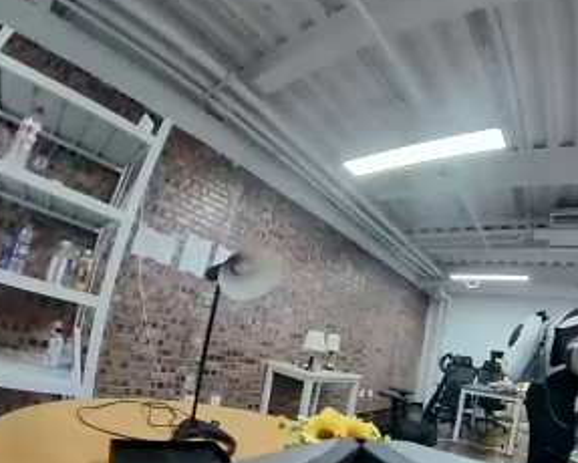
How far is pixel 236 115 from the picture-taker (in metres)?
2.448

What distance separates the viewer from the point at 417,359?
524.6cm

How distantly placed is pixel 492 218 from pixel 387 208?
4.704 feet

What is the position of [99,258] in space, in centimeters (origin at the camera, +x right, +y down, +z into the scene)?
(-124.5, 13.9, 191.2)

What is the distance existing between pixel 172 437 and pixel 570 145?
10.715 ft

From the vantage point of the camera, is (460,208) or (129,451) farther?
(460,208)

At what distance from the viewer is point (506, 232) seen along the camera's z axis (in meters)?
3.108

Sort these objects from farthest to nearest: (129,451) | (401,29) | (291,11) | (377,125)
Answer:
(377,125)
(291,11)
(401,29)
(129,451)

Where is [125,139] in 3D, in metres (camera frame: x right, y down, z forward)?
(-0.892, -0.511, 1.632)

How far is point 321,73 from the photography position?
2348 millimetres

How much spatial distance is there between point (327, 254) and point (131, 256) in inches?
82.98

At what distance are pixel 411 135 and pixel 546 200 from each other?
1788 mm

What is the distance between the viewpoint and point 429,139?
1.821 m

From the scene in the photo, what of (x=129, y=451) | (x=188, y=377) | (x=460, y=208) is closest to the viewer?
(x=129, y=451)

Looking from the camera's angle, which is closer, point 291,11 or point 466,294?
point 291,11

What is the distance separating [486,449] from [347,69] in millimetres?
4427

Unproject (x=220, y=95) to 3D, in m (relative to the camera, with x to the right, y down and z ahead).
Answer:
(-0.517, -0.997, 2.234)

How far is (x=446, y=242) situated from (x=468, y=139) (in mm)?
2672

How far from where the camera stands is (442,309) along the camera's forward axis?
5002 millimetres

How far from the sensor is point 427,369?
15.969 ft

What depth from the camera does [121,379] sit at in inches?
74.17

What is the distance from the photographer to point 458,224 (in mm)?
3913

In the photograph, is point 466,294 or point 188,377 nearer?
point 188,377
